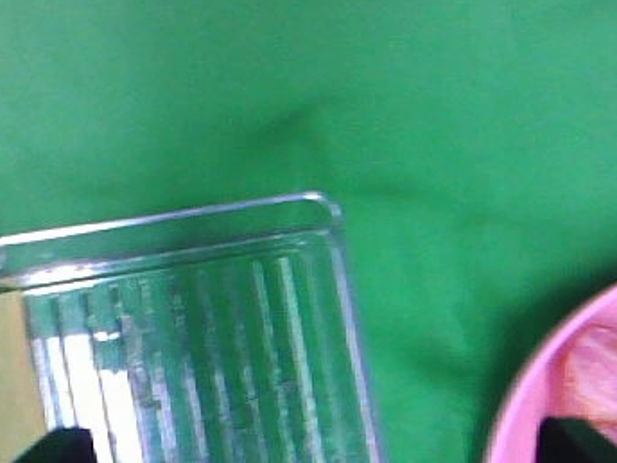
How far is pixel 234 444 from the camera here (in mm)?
340

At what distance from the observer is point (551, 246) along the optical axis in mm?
360

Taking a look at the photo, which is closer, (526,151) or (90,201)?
(90,201)

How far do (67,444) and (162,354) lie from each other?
0.760 ft

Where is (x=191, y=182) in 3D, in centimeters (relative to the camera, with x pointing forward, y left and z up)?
(34.1, 4.5, 1.9)

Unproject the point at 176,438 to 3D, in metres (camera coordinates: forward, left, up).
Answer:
(0.337, 0.050, -0.079)

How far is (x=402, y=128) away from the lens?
35.3 centimetres

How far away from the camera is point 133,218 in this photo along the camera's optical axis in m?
0.337

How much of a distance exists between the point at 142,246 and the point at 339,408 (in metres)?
0.099

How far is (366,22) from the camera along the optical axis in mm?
352

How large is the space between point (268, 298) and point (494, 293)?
9.2cm

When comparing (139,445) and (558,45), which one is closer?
(139,445)

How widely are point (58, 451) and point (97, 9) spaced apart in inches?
10.29

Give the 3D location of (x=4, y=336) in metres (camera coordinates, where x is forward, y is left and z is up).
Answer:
(0.314, 0.108, -0.037)

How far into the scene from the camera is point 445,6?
357 mm

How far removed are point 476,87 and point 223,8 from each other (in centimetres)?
10.5

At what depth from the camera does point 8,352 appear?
1.035ft

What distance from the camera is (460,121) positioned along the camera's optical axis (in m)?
0.357

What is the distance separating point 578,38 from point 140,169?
18.5 cm

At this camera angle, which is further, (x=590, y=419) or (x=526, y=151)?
(x=526, y=151)

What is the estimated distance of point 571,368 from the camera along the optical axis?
0.335 m
